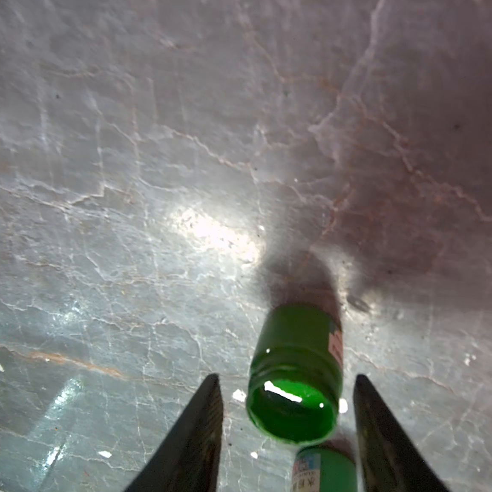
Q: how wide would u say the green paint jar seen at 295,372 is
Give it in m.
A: ~0.030 meters
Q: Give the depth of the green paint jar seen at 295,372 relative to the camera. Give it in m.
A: ~0.090 meters
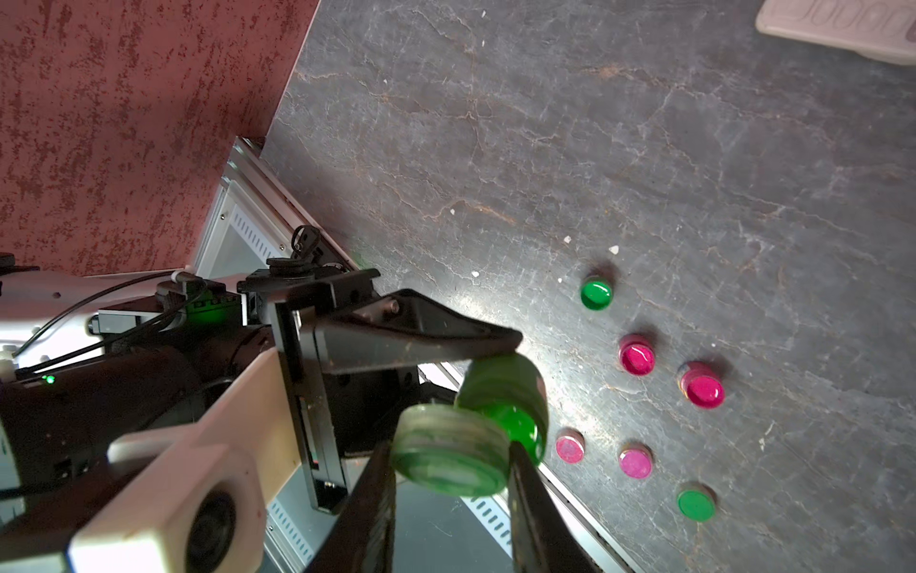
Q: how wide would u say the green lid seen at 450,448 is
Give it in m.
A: ~0.031 meters
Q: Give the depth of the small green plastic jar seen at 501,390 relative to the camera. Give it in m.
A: ~0.108 meters
